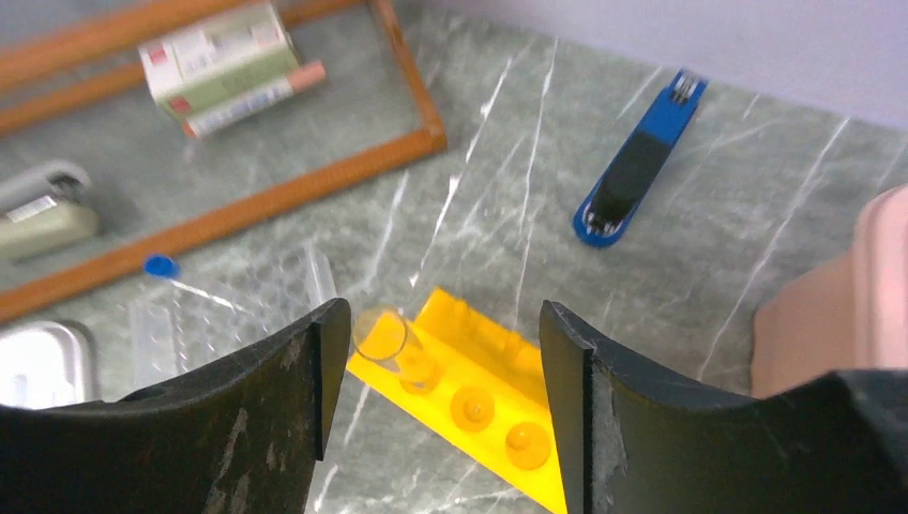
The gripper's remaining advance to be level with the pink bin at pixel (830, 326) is 1.4 inches.
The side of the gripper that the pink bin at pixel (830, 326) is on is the right.
